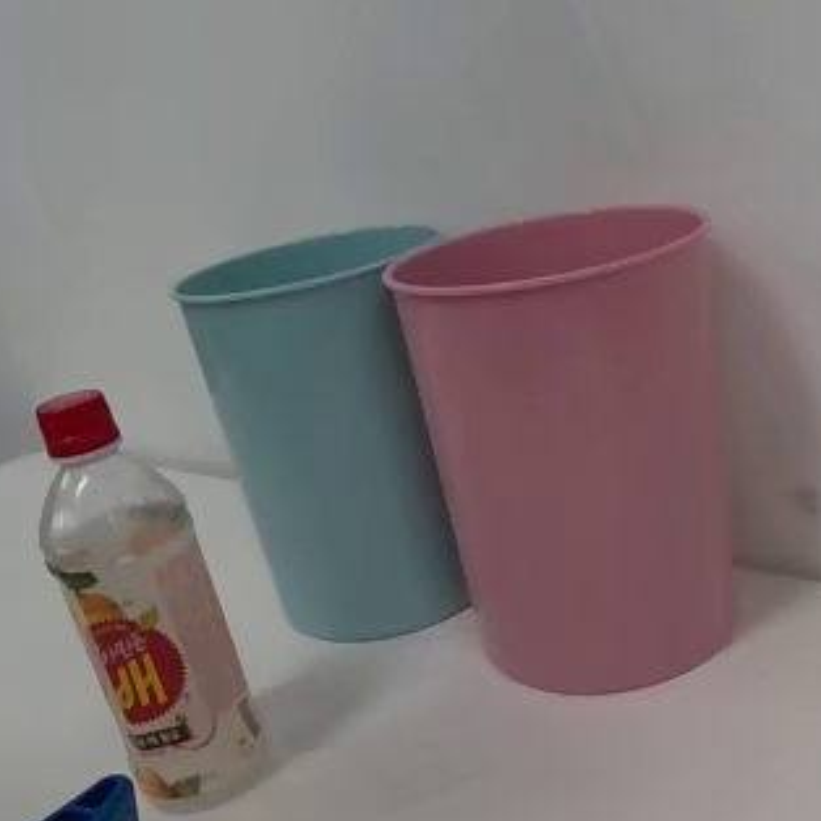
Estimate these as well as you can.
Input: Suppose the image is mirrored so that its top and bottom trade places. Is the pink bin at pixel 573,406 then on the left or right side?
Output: right
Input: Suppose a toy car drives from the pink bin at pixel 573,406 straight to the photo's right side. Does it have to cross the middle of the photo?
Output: no
